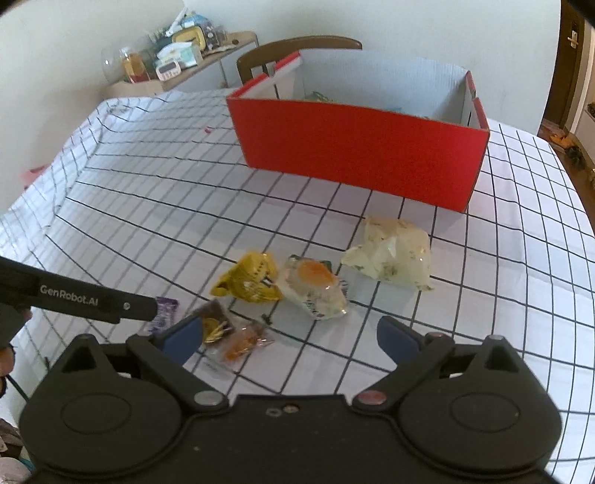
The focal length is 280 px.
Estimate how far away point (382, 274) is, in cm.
22.2
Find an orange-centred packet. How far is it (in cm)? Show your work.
Location: (315, 289)
Edges: (283, 264), (348, 309)
Size in pixels = √((348 - 283)² + (309 - 264)²) = 79 px
Actual size ≈ 6.3 cm
Depth = focal length · actual size / size in pixels = 280 · 6.3 / 79 = 22.3 cm
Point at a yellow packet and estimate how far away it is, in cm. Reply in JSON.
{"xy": [251, 279], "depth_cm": 22.4}
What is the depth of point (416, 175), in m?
0.25
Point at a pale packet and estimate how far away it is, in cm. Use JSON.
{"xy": [390, 253], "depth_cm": 20.9}
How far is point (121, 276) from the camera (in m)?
0.29
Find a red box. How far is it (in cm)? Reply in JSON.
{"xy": [356, 153], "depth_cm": 26.3}
